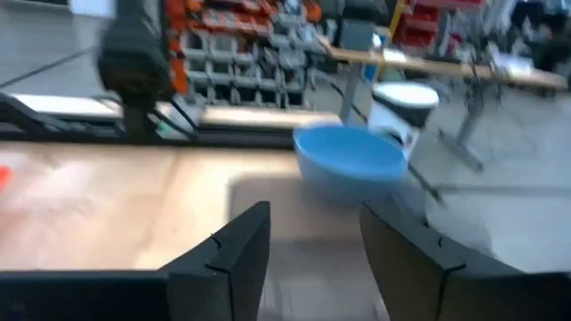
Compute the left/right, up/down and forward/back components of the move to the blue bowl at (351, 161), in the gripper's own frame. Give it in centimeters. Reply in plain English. Go 8.6 cm right, 9.6 cm down and 30.8 cm forward.
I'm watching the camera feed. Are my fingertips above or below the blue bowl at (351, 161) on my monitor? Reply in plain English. In the frame, the fingertips are below the blue bowl at (351, 161).
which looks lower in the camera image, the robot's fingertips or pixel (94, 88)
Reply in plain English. In the camera image, the robot's fingertips appear lower than pixel (94, 88).
